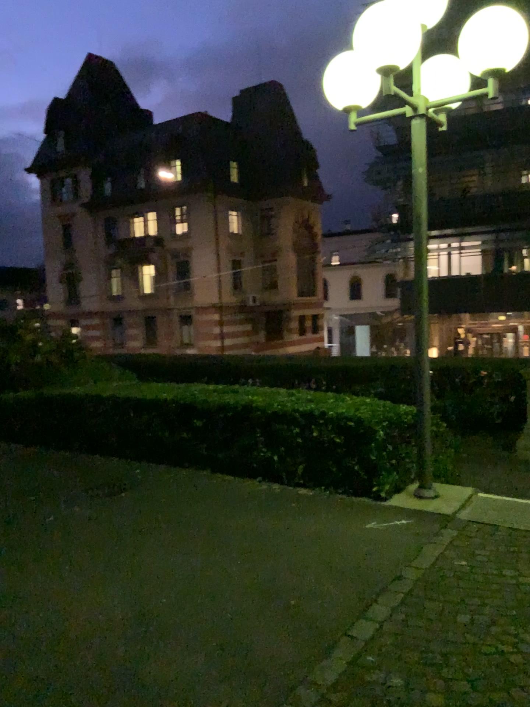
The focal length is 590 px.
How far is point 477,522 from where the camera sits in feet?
14.4

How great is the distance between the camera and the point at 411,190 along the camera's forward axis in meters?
4.91

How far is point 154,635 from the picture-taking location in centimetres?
297

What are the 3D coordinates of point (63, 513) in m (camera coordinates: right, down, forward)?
(-1.67, 1.40, 4.92)

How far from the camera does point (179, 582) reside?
3.56 meters

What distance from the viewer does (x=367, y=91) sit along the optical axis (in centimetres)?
443

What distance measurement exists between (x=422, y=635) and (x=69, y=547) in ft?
8.29

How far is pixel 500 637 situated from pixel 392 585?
2.25 ft

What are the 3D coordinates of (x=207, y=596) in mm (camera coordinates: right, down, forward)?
(-325, 1432, 3365)

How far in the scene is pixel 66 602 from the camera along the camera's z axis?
11.1 ft

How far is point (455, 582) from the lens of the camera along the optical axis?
3.45 metres

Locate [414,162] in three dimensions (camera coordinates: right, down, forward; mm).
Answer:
(1251, -1522, 4906)

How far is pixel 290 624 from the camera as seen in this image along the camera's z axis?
3.03 meters

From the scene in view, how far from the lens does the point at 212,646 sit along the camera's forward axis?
2852 millimetres
